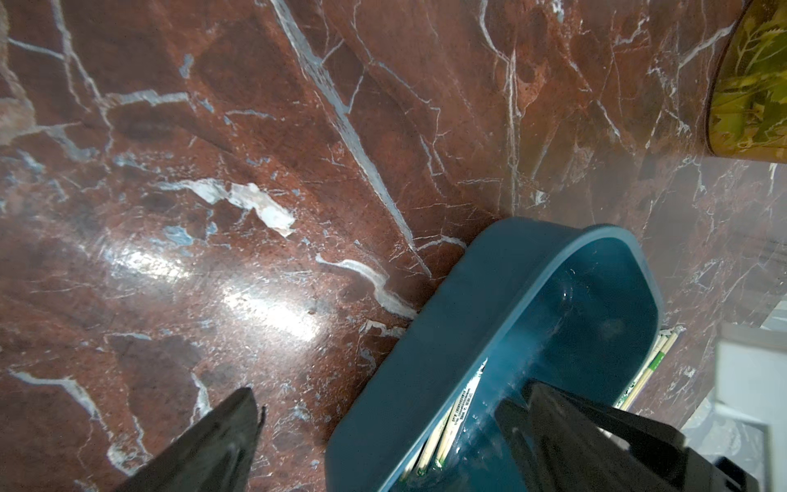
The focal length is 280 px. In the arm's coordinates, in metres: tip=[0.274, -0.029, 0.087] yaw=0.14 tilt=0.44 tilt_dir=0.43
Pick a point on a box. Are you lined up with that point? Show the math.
Box: at (426, 383)
Going straight down, the gripper lands at: (338, 294)
Offset right in the picture ≈ 0.030 m
Offset up in the picture ≈ -0.029 m
Picture right, in the arm's axes = (cos(yaw), sin(yaw)) = (cos(0.14), sin(0.14)) = (0.990, 0.140)
Picture up, in the arm's axes = (-sin(yaw), cos(yaw)) = (-0.140, 0.990)
Move = offset right × picture right + offset up × picture up = 0.030 × (0.990, 0.140) + (-0.029) × (-0.140, 0.990) = (0.034, -0.025) m
Target = tip + move = (0.274, -0.029) + (0.034, -0.025) = (0.308, -0.054) m
Distance to move = √(0.034² + (-0.025)²) = 0.042 m
Lined up (within 0.02 m)? 0.042 ≥ 0.02, so no
